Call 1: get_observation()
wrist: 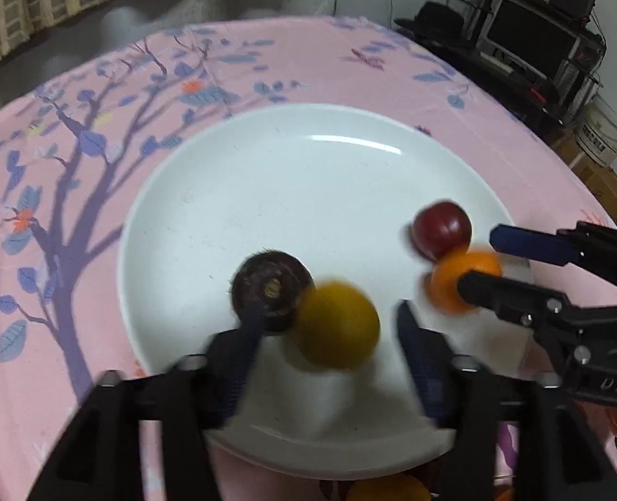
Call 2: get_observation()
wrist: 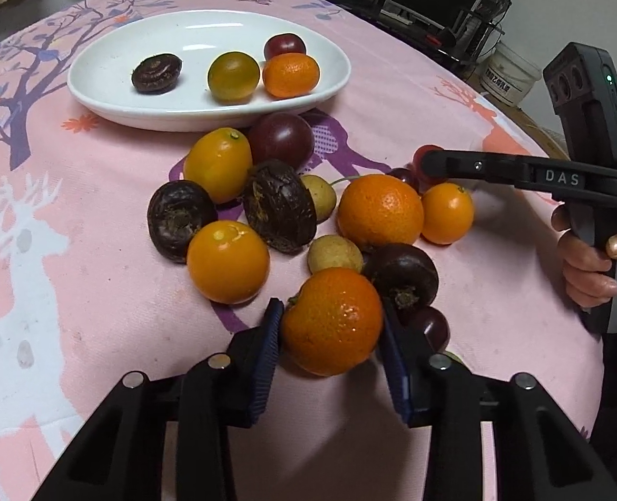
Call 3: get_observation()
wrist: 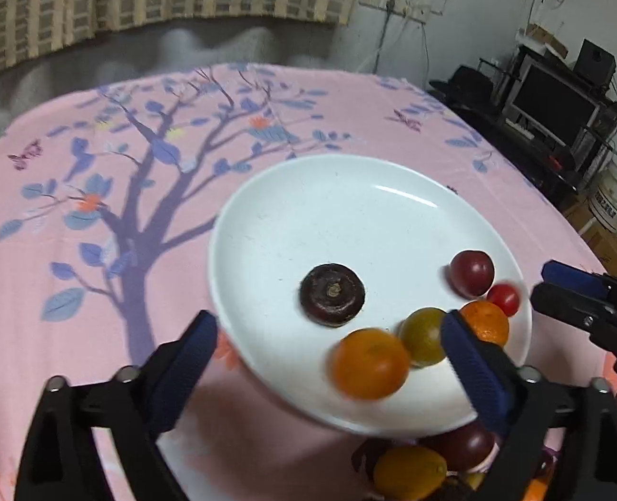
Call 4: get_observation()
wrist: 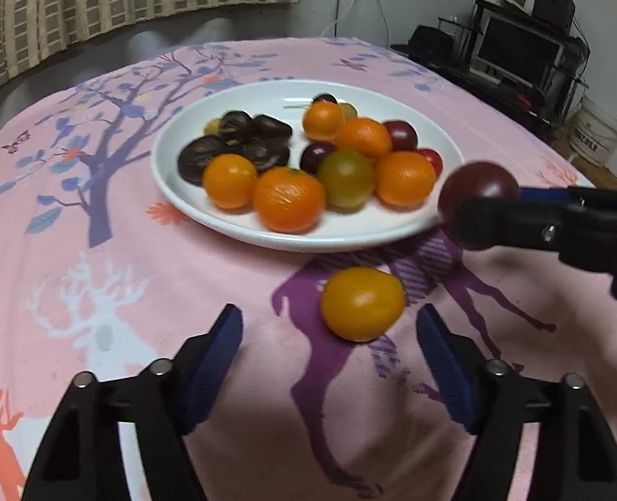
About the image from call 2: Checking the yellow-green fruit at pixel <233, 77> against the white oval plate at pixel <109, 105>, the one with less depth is the white oval plate.
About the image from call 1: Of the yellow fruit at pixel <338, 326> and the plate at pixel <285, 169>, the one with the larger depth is the plate.
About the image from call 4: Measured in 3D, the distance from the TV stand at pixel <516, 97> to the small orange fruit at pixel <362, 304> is 112.0 centimetres.
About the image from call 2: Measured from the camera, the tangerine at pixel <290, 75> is 18.5 centimetres away.
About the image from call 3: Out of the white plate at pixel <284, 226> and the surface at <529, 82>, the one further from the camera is the surface at <529, 82>.
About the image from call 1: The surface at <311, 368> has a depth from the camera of 14.3 centimetres.
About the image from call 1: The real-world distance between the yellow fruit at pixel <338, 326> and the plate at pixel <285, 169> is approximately 13.5 centimetres.
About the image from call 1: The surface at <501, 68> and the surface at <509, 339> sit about 109.6 centimetres from each other.
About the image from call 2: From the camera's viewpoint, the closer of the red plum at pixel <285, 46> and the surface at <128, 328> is the surface at <128, 328>.
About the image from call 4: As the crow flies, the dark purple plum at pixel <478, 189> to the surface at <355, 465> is 13.2 centimetres.
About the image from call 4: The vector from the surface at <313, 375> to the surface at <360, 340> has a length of 2.9 centimetres.
